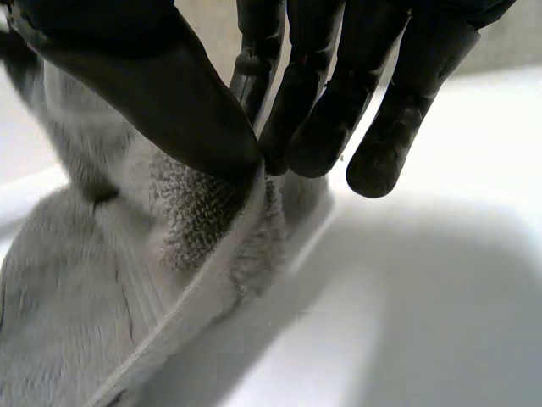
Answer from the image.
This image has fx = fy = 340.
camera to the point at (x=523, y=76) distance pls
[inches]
I'd say 20.0 in.

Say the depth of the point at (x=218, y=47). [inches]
31.6 in.

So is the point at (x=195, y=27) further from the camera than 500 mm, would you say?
Yes.

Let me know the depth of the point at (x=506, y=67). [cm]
Somewhere near 56.4 cm.

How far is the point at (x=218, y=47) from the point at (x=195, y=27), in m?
The distance is about 0.081 m.

